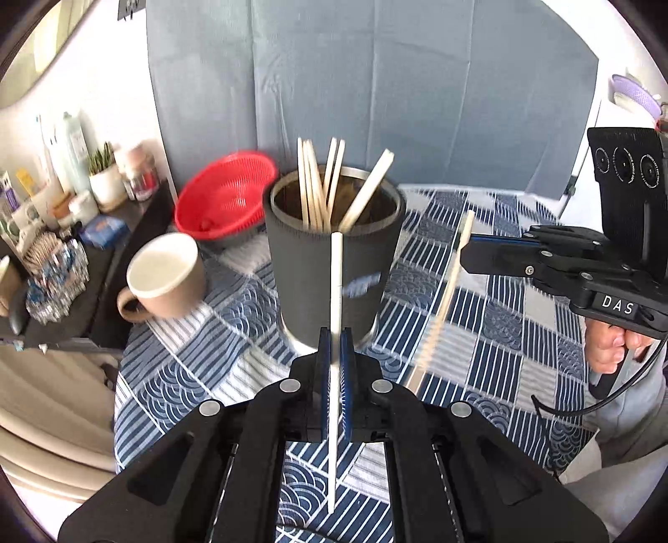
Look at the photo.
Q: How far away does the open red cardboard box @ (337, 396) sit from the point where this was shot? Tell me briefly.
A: No open red cardboard box in view, so I can't say.
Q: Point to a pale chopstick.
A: (336, 318)
